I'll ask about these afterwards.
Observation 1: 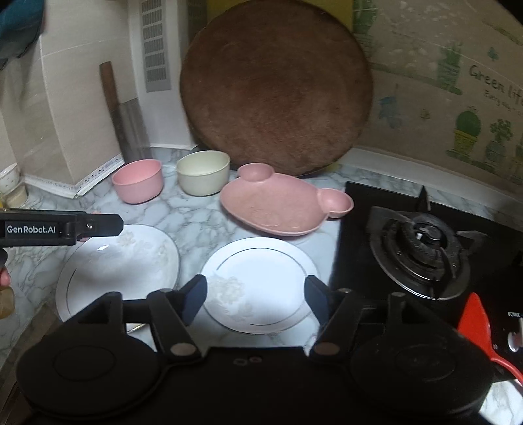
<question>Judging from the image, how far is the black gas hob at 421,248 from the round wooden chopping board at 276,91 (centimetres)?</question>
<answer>about 37.0 centimeters</answer>
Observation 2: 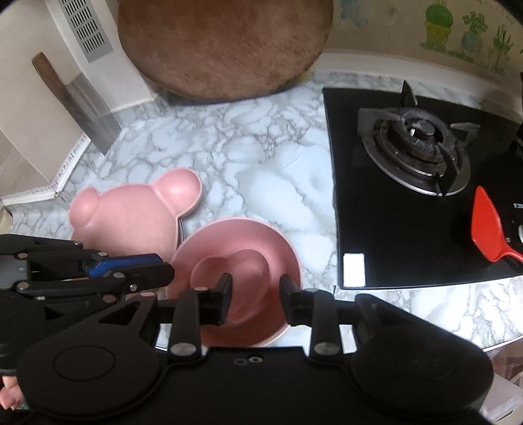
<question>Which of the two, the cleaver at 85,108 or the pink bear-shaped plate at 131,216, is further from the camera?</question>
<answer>the cleaver</answer>
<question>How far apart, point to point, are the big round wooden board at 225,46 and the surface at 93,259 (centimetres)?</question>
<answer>about 40.9 centimeters</answer>
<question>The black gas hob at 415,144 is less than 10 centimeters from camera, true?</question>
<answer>no</answer>
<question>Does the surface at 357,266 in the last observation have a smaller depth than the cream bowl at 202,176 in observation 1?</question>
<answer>yes</answer>
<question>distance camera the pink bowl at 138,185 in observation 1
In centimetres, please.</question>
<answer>about 43.7 centimeters</answer>
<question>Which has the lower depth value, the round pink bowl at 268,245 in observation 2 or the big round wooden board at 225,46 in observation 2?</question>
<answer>the round pink bowl</answer>
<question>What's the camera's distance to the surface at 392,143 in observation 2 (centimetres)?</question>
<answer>about 32.8 centimeters</answer>
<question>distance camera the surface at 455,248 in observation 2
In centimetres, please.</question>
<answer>about 23.8 centimeters</answer>
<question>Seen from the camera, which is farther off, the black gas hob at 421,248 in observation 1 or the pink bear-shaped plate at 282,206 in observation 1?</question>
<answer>the pink bear-shaped plate</answer>
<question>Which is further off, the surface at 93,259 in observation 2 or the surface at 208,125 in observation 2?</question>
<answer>the surface at 208,125 in observation 2</answer>
